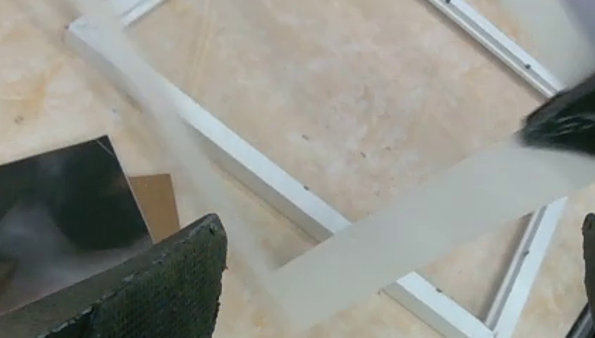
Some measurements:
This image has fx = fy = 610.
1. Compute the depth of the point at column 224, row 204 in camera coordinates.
50.8 centimetres
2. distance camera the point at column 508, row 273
54.9 centimetres
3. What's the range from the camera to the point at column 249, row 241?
49.7 centimetres
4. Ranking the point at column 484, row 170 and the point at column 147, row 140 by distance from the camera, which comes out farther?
the point at column 147, row 140
